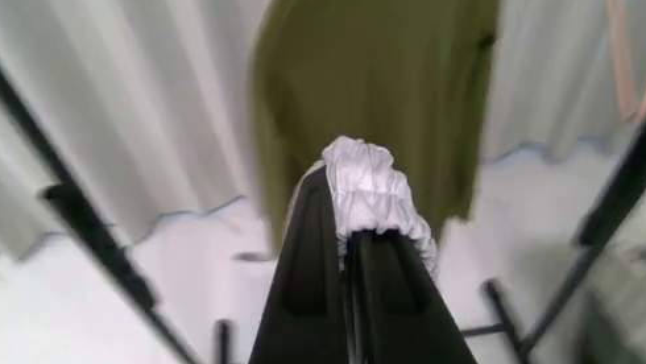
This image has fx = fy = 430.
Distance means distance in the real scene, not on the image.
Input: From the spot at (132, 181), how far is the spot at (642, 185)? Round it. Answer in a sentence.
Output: As the crow flies, the spot at (132, 181) to the spot at (642, 185) is 120 cm.
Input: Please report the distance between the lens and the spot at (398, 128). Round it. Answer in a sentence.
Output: The distance from the camera to the spot at (398, 128) comes out to 44 cm.
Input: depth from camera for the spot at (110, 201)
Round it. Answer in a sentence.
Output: From the look of it, the spot at (110, 201) is 122 cm from the camera.
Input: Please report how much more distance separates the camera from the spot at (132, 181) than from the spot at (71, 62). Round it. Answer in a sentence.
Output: Along the optical axis, the spot at (132, 181) is offset behind the spot at (71, 62) by 27 cm.
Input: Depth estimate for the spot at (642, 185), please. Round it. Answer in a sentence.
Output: The distance from the camera to the spot at (642, 185) comes out to 57 cm.
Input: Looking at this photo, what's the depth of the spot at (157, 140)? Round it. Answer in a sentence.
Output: The camera depth at the spot at (157, 140) is 117 cm.
